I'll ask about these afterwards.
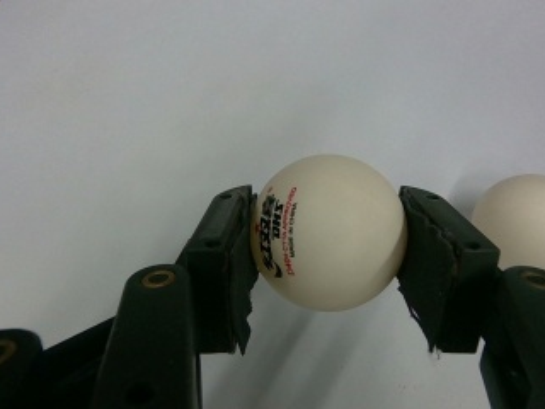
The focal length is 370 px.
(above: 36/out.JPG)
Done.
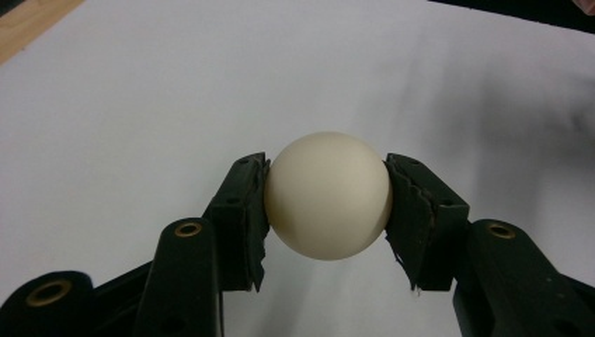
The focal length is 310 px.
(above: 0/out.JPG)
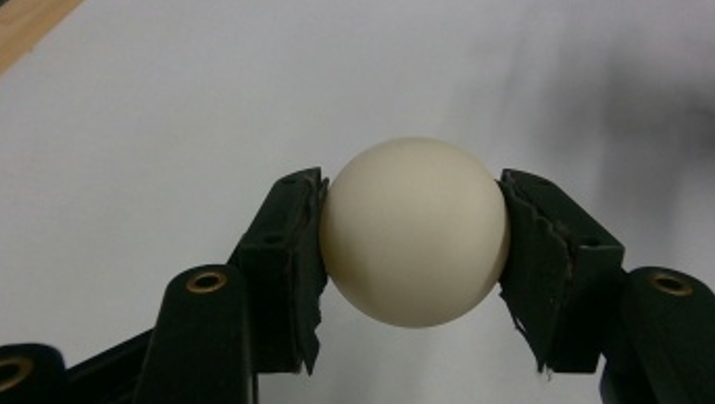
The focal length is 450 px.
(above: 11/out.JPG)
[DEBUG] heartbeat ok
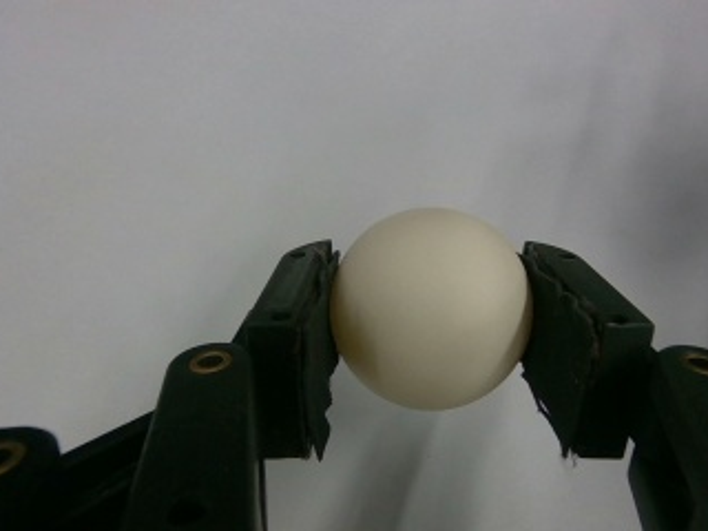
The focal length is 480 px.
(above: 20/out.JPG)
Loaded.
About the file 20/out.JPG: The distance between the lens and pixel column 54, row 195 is 19.5 cm.
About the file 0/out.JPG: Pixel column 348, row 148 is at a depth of 7.7 cm.
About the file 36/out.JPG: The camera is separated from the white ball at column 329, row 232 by 6.7 cm.
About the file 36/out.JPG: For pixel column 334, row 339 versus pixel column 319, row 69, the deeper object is pixel column 319, row 69.
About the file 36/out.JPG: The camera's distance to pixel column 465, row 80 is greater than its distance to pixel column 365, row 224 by 11.8 cm.
